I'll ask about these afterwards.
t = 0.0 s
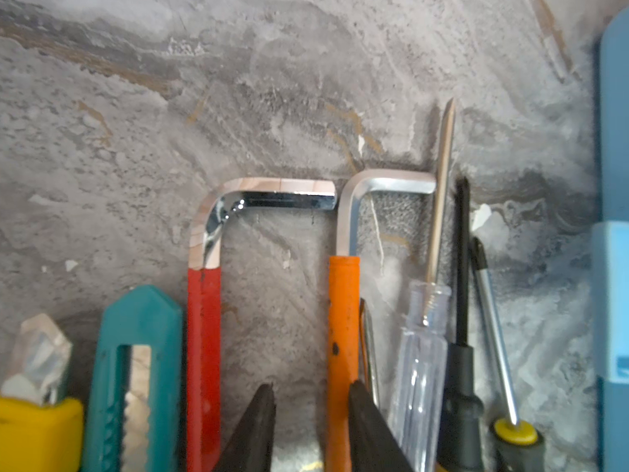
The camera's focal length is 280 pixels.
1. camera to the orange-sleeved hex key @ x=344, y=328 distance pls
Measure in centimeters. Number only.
9.9
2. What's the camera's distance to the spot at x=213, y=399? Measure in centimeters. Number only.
9.4
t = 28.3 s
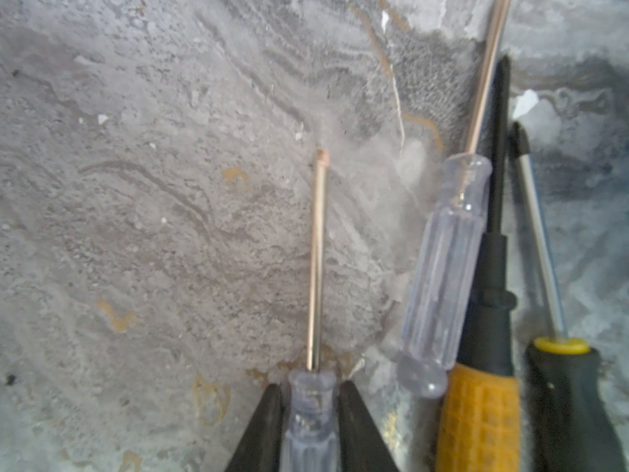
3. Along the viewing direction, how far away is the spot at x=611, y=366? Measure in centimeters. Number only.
10.5
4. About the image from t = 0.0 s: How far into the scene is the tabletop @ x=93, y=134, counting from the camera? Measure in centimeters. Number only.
9.4
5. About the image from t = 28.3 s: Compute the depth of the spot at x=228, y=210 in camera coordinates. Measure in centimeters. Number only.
10.1
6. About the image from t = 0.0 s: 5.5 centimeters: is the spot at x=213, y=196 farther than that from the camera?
Yep
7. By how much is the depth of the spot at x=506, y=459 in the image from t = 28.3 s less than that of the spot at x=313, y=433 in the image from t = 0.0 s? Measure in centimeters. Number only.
2.5
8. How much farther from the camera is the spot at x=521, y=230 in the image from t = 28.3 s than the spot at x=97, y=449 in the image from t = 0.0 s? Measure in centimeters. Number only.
2.4
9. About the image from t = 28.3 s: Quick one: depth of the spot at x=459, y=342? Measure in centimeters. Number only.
9.4
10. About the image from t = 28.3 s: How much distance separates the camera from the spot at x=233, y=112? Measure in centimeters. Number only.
10.4
